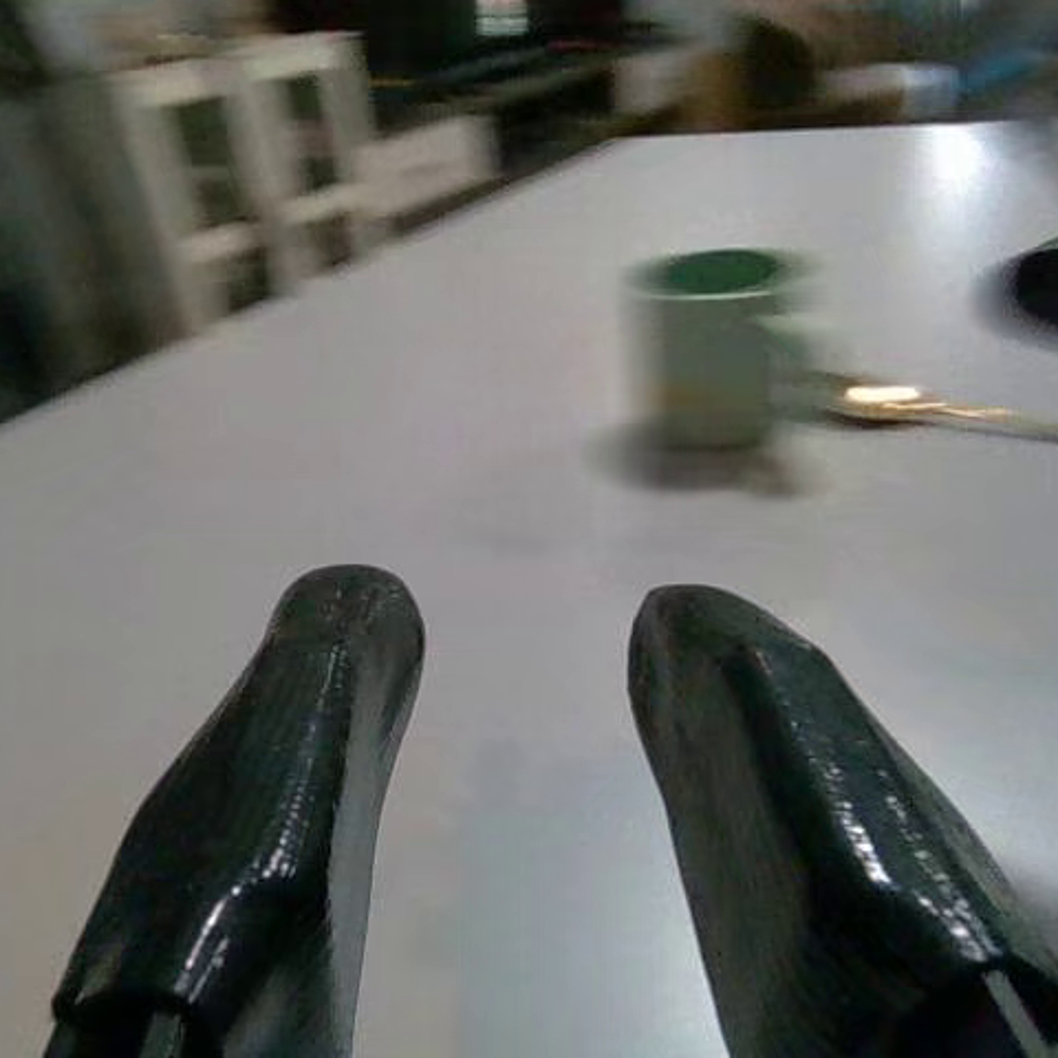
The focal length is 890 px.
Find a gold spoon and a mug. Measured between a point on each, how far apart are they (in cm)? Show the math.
Gold spoon: at (851, 397), depth ≈ 43.6 cm
Mug: at (686, 314), depth ≈ 42.6 cm
Gap across the image ≈ 9.3 cm
Depth gap = 43.6 − 42.6 = 1.0 cm
Straight-line distance = √(gap across the image² + depth gap²) = √(9.3² + 1.0²) = 9.4 cm
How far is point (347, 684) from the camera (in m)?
0.074
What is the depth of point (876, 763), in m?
0.064
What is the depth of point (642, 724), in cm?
10.8
